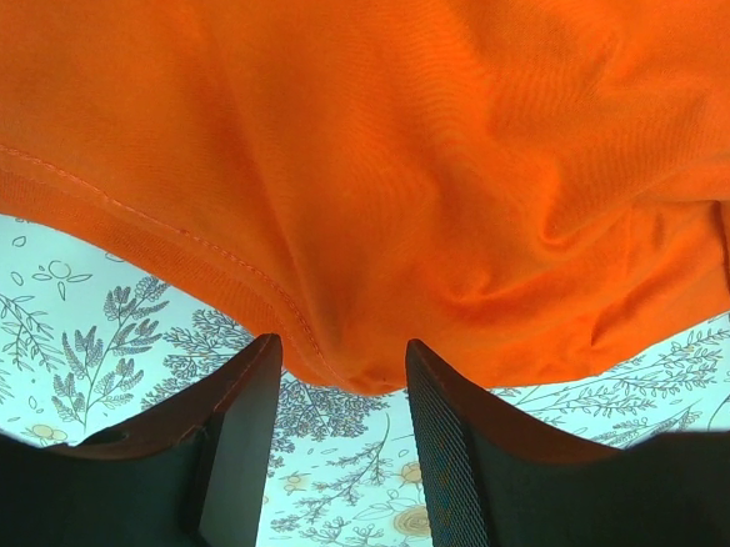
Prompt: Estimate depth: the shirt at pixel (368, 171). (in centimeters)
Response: 15.5 cm.

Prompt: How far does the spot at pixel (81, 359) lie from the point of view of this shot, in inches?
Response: 8.1 in.

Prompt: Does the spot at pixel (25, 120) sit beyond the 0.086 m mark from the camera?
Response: Yep.

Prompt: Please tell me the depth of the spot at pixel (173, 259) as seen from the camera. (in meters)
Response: 0.171 m.

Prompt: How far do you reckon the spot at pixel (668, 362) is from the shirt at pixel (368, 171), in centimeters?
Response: 17.2 cm.

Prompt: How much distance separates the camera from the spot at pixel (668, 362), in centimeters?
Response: 22.7 cm.

